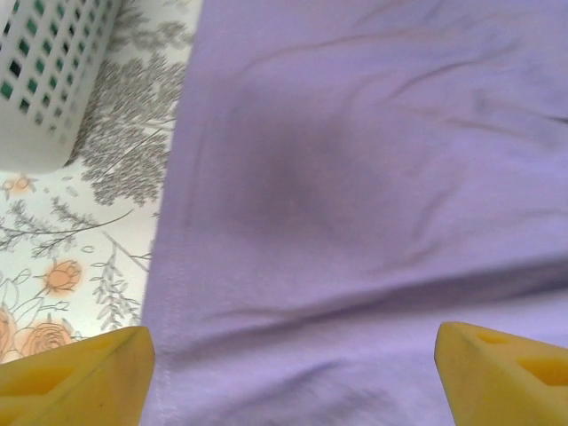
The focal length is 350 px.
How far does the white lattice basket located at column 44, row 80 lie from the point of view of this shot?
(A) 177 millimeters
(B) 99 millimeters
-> (A)
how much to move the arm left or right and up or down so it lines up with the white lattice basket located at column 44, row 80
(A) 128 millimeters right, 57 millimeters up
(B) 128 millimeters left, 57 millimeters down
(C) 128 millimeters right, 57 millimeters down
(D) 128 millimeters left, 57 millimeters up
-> (D)
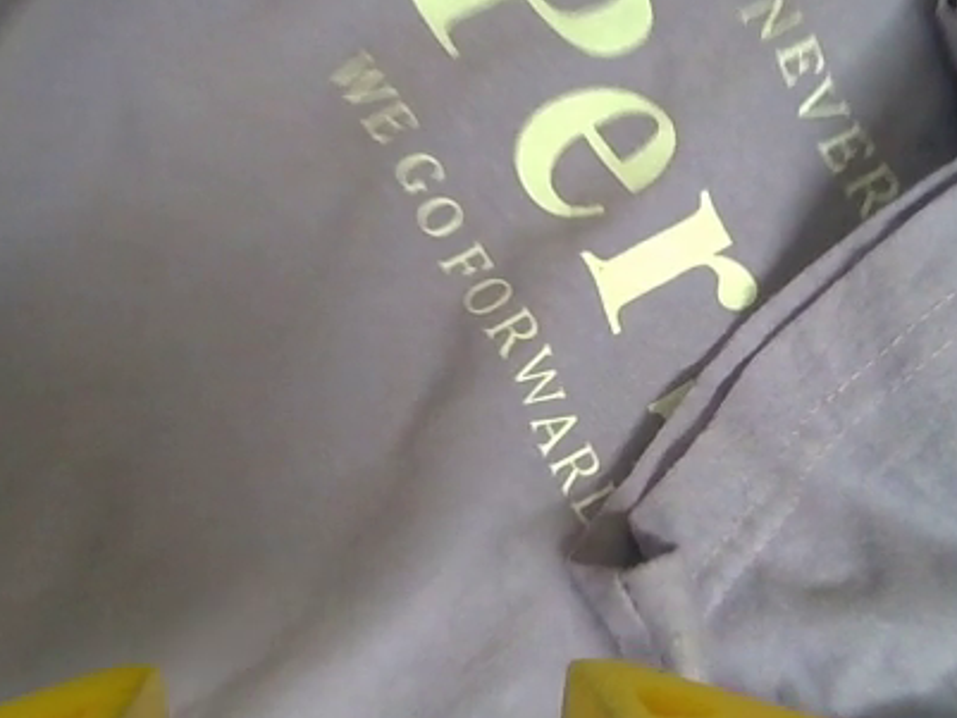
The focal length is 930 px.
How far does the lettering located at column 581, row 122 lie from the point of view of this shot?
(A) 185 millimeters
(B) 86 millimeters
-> (A)
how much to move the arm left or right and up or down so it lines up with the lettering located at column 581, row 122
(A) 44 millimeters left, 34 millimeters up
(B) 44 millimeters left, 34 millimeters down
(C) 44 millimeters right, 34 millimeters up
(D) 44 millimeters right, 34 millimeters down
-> (C)
